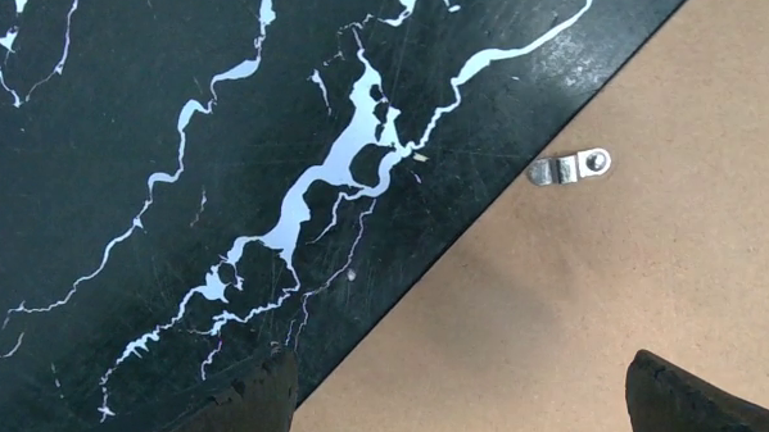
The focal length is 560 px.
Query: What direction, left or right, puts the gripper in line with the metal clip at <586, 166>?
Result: right
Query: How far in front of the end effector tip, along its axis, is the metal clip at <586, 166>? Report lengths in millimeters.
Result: approximately 49 mm
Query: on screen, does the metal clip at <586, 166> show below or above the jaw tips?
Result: above
